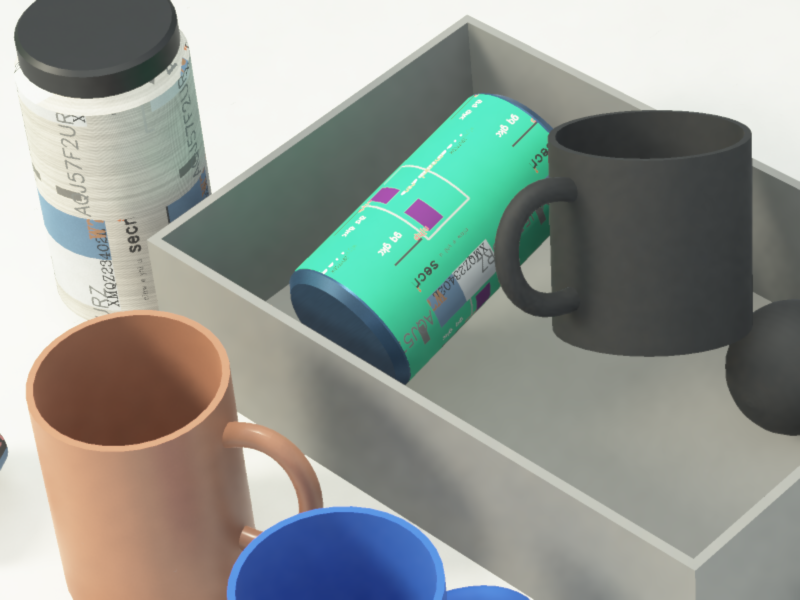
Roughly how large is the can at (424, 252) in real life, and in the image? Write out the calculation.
True size ≈ 12.7 cm
Endpoints: (335, 342), (550, 127)
Size in pixels = sqrt((550 - 335)^2 + (342 - 127)^2) = 304 px
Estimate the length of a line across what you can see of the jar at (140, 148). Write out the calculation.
True size ≈ 7.4 cm
Endpoints: (32, 165), (203, 139)
Size in pixels = sqrt((203 - 32)^2 + (165 - 139)^2) = 173 px
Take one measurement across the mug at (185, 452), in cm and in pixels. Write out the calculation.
True size ≈ 9.6 cm
Endpoints: (44, 483), (277, 432)
Size in pixels = sqrt((277 - 44)^2 + (483 - 432)^2) = 239 px
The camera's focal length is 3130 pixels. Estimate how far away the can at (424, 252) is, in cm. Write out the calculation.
Depth = focal length * true size / size in pixels = 3130 * 12.7 / 304 = 130.8 cm
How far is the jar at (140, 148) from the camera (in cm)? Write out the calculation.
Depth = focal length * true size / size in pixels = 3130 * 7.4 / 173 = 133.9 cm
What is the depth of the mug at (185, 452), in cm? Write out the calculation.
Depth = focal length * true size / size in pixels = 3130 * 9.6 / 239 = 125.7 cm
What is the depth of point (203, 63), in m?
1.538
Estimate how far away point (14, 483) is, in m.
1.330
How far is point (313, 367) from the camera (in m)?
1.282
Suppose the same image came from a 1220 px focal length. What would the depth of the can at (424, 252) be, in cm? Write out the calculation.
Depth = focal length * true size / size in pixels = 1220 * 12.7 / 304 = 51.0 cm
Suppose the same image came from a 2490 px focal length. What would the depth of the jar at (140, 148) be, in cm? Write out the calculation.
Depth = focal length * true size / size in pixels = 2490 * 7.4 / 173 = 106.5 cm
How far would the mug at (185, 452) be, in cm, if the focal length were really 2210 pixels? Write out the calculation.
Depth = focal length * true size / size in pixels = 2210 * 9.6 / 239 = 88.8 cm
